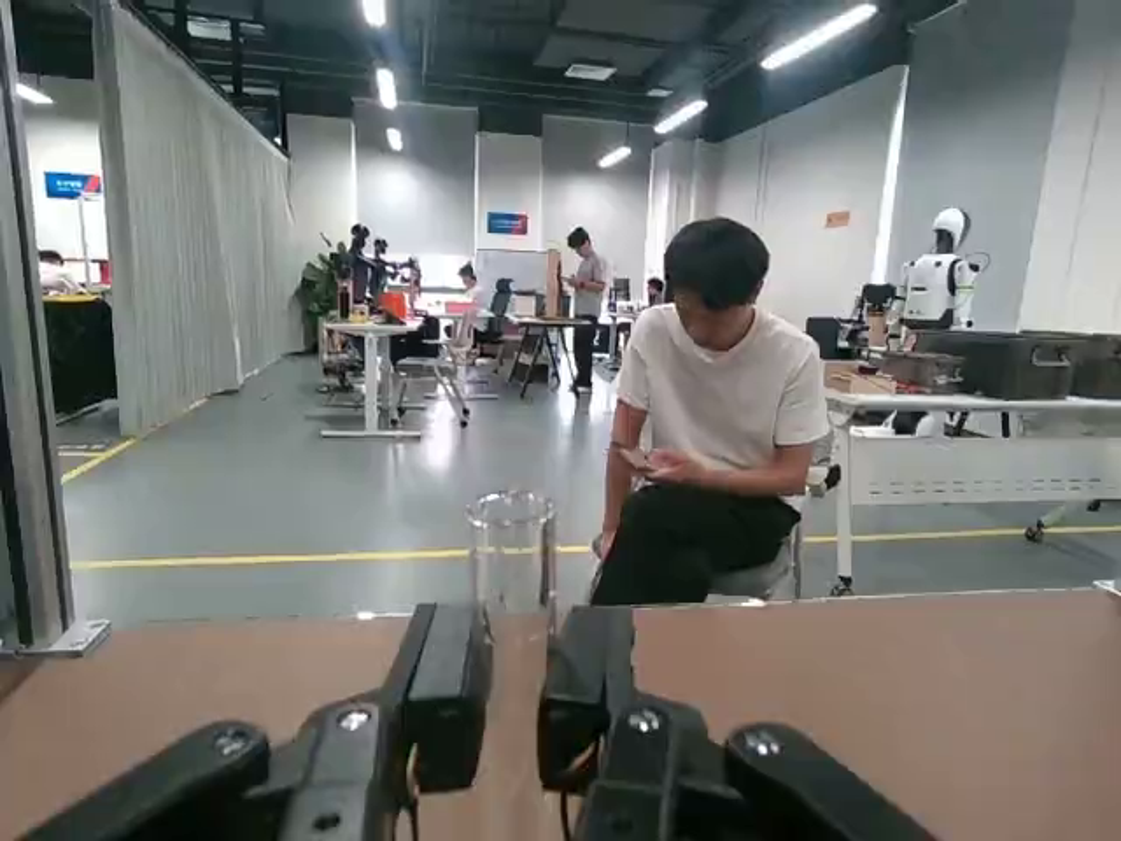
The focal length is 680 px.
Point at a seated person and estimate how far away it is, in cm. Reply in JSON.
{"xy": [710, 423], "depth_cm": 148.9}
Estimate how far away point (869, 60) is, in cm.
543.4
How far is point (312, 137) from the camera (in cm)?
631.9
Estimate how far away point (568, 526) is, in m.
3.046
